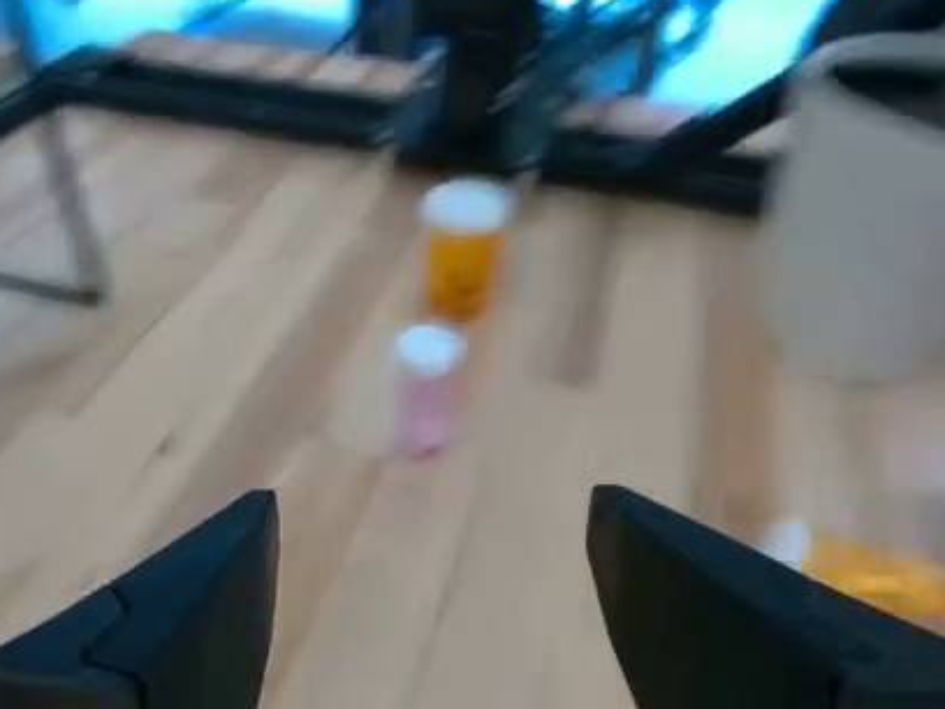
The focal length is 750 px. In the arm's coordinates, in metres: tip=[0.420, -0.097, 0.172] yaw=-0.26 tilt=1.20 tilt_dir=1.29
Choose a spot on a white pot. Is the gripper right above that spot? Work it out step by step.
White pot: at (913, 200)
Spot straight below the gripper: below the picture
Offset right in the picture ≈ 0.232 m
Offset up in the picture ≈ 0.229 m
Picture right, in the arm's axes = (cos(yaw), sin(yaw)) = (cos(-0.26), sin(-0.26)) = (0.966, -0.257)
Picture up, in the arm's axes = (-sin(yaw), cos(yaw)) = (0.257, 0.966)
Move = offset right * picture right + offset up * picture up = 0.232 * (0.966, -0.257) + 0.229 * (0.257, 0.966) = (0.283, 0.162) m
New position = tip + move = (0.420, -0.097) + (0.283, 0.162) = (0.703, 0.065) m
Distance to move = sqrt(0.283^2 + 0.162^2) = 0.326 m
Lined up (within 0.02 m)? 0.326 >= 0.02, so no
